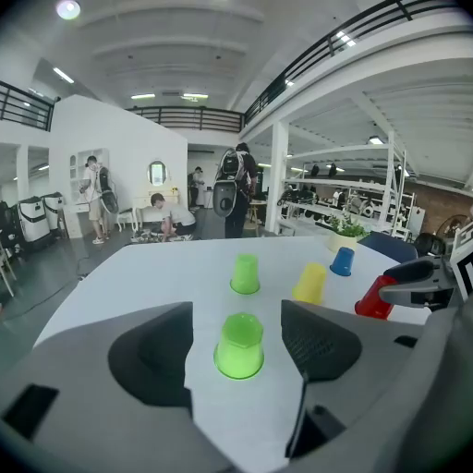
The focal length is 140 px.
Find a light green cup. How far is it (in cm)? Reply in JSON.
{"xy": [245, 278], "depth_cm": 29.7}
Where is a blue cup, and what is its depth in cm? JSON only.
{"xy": [344, 260], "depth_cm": 36.6}
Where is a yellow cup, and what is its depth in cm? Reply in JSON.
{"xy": [309, 289], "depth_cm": 26.9}
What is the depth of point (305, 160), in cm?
243.5
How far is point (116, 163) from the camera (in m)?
2.475
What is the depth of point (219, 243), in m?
0.583
